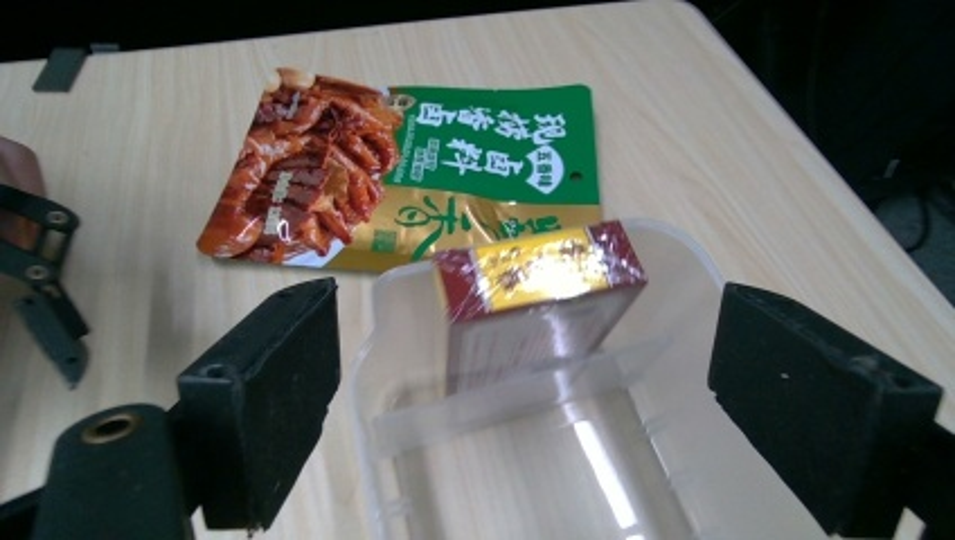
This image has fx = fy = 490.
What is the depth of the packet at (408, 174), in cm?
30.6
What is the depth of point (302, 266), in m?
0.276
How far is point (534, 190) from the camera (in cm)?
30.9
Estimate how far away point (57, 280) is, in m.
0.196
